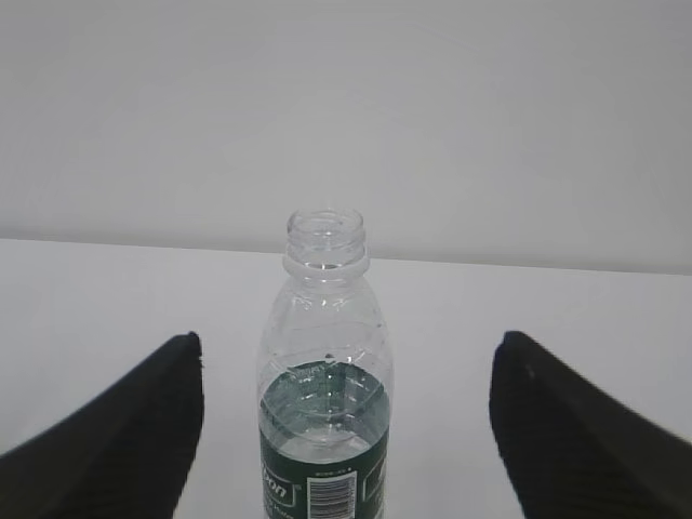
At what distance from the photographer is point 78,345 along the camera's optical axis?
39.1 centimetres

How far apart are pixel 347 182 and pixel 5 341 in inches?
12.02

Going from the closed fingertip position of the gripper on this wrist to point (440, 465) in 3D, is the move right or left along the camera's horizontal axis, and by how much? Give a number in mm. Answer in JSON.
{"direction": "right", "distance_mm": 55}

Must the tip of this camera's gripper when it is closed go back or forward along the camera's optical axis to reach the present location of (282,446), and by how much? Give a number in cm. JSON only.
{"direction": "forward", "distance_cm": 9.7}

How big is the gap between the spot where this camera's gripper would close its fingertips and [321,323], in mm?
88

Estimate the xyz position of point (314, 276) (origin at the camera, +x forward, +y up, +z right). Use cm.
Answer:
(19.6, -1.3, -1.3)

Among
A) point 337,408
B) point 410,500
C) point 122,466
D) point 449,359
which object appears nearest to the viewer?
point 122,466

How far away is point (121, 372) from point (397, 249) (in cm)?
28.4

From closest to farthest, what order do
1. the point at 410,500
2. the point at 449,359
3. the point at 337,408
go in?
1. the point at 337,408
2. the point at 410,500
3. the point at 449,359

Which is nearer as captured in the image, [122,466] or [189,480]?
[122,466]

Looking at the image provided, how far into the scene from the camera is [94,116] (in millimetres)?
488

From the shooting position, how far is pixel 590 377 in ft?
1.25

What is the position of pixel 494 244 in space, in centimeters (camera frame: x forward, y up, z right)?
(53.7, -0.5, 14.8)

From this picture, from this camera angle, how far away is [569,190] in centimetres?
50.2

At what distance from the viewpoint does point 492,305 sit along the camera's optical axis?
0.46 meters

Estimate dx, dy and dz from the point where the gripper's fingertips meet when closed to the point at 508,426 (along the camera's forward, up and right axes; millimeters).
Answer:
(-12, -13, 34)

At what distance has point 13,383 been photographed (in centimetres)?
35.4

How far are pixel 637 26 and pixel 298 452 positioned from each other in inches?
16.10

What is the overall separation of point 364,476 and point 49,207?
0.46 meters

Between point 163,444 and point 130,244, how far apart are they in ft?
1.65

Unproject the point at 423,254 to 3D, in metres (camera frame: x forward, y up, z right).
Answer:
(0.546, -0.015, 0.077)

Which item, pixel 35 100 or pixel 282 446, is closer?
pixel 282 446

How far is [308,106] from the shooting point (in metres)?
0.47

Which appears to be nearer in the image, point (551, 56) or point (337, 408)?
point (337, 408)

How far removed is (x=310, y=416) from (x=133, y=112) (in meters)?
0.38

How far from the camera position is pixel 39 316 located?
1.376 ft

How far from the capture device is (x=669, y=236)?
0.52 m
